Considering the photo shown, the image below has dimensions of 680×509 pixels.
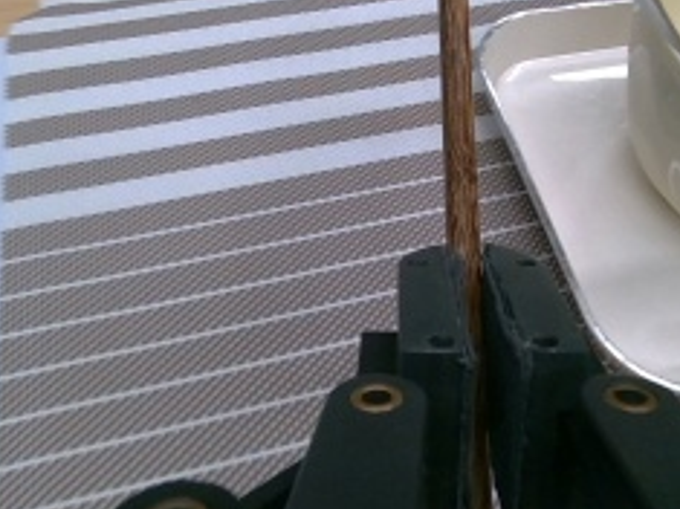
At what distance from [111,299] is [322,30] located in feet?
0.433

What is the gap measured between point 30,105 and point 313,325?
0.135m

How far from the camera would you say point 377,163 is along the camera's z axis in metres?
0.217

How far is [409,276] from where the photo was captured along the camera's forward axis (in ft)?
0.307

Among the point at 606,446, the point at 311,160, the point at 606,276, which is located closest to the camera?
the point at 606,446

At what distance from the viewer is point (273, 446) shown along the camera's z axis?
0.556ft

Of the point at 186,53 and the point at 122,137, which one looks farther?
the point at 186,53

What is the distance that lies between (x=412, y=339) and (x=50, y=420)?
135mm

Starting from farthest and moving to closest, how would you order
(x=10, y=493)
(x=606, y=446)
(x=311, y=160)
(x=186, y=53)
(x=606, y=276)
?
(x=186, y=53)
(x=311, y=160)
(x=606, y=276)
(x=10, y=493)
(x=606, y=446)

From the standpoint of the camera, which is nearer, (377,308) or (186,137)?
(377,308)

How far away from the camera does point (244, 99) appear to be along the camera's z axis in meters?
0.234

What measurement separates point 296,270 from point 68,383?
7.1cm

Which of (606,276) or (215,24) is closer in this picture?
(606,276)

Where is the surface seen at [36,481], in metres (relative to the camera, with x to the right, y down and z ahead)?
(-0.077, 0.058, 0.168)

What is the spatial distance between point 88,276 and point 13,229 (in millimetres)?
32

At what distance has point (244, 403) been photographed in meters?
0.176

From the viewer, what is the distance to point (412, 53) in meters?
0.244

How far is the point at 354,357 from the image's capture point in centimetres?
18.2

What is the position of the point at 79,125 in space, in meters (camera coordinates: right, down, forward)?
(-0.090, -0.045, 0.230)

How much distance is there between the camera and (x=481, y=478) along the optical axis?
0.084m

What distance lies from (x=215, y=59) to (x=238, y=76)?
0.013 meters

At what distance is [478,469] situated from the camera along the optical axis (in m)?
0.085

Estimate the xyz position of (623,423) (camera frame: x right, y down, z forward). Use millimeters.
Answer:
(30, 18, 64)
